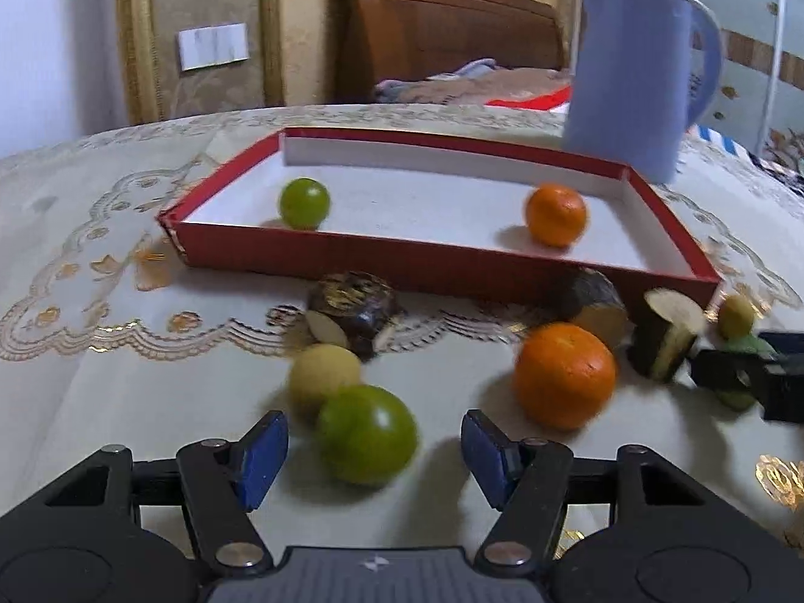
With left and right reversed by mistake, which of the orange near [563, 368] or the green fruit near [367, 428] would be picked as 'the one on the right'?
The green fruit
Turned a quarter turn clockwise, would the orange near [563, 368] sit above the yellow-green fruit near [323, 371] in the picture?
No
